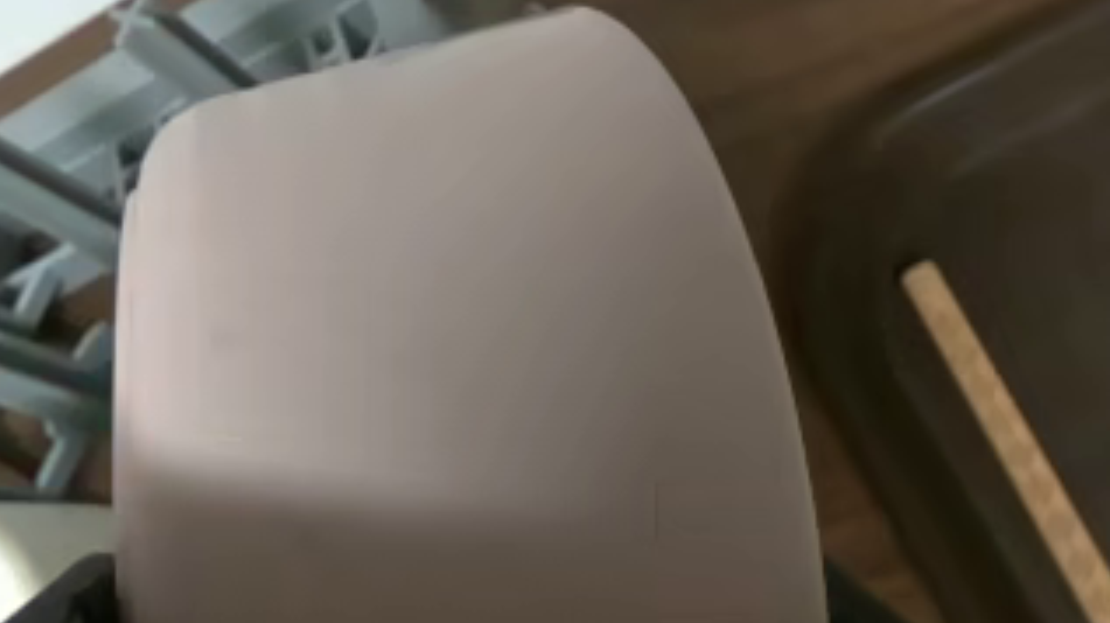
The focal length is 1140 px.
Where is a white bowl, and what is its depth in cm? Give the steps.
Position in the image: (435, 397)
Edge pixels: (117, 457), (796, 424)
Size in pixels = sqrt((796 - 117)^2 + (457 - 424)^2) = 680 px
Real size: about 5.1 cm
Depth = focal length * real size / size in pixels = 1140 * 5.1 / 680 = 8.6 cm
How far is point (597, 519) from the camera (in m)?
0.079
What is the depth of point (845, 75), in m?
0.264
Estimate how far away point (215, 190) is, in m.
0.093
